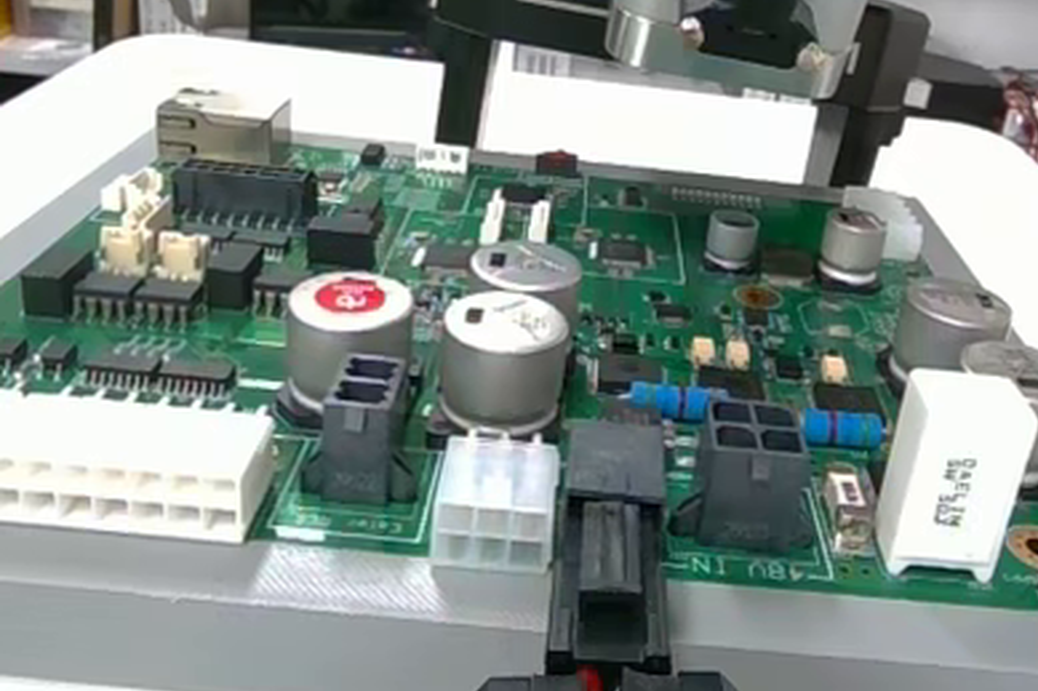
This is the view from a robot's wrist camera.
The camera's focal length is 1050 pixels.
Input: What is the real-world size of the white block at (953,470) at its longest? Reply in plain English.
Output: Roughly 2.5cm.
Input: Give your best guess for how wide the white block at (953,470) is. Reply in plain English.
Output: Around 1.6cm, I'd say.
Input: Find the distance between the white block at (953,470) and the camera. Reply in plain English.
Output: Around 13.2cm.
